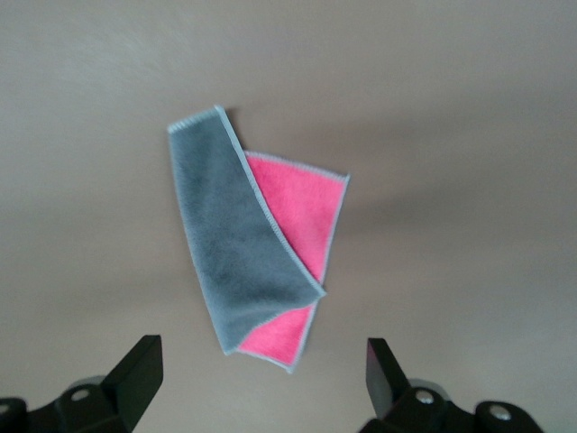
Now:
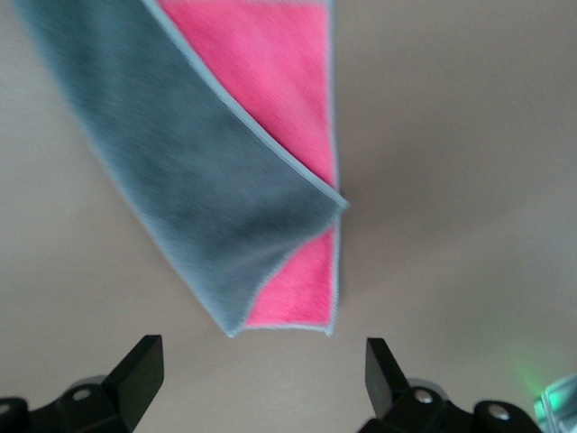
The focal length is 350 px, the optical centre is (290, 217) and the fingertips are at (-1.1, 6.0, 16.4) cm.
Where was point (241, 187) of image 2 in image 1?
[261, 267]
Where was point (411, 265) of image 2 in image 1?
[357, 342]
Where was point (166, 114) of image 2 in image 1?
[232, 218]
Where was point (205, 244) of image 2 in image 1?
[229, 296]
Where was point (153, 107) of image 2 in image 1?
[226, 214]
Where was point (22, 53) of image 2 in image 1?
[164, 172]
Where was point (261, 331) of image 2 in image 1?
[246, 356]
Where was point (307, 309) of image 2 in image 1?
[280, 351]
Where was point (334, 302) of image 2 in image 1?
[299, 353]
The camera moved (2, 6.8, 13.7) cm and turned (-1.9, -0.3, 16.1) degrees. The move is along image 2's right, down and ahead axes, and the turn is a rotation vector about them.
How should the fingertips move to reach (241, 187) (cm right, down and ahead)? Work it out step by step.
Match in image 1: (261, 267)
Lens distortion: small
With the camera's turn undone = (261, 267) rotated by (1.9, 0.3, -16.1) degrees = (276, 261)
Shift in y = 261 - 187 = 74 px
Pixels from centre = 261 - 217 = 44 px
Depth = (focal length · move down - pixels from centre · move ahead) / shift = (350 · 6.8 - 44 · 13.7) / 74 = (2380 - 602.8) / 74 = 1777.2 / 74 = 24.0 cm
Right of the camera = (x - centre x) · depth / focal length = (241 - 290) · 24.0 / 350 = -3.4 cm
Down from the camera = (y - centre y) · depth / focal length = (187 - 217) · 24.0 / 350 = -2.1 cm
Offset = (right, down, depth) - fingertips = (-3.4, -2.1, 24.0) - (-1.1, 6.0, 16.4) = (-2.3, -8.1, 7.6) cm
Would the fingertips close on that exact spot? no
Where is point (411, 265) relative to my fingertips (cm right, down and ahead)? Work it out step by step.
Match in image 1: (357, 342)
Lens distortion: small
With the camera's turn undone = (357, 342) rotated by (1.9, 0.3, -16.1) degrees = (388, 306)
Shift in y = 306 - 265 = 41 px
Pixels from centre = 306 - 217 = 89 px
Depth = (focal length · move down - pixels from centre · move ahead) / shift = (350 · 6.8 - 89 · 13.7) / 41 = (2380 - 1219.3) / 41 = 1160.7 / 41 = 28.3 cm
Right of the camera = (x - centre x) · depth / focal length = (411 - 290) · 28.3 / 350 = 9.8 cm
Down from the camera = (y - centre y) · depth / focal length = (265 - 217) · 28.3 / 350 = 3.9 cm
Offset = (right, down, depth) - fingertips = (9.8, 3.9, 28.3) - (-1.1, 6.0, 16.4) = (10.9, -2.1, 11.9) cm
Would the fingertips close on that exact spot? no
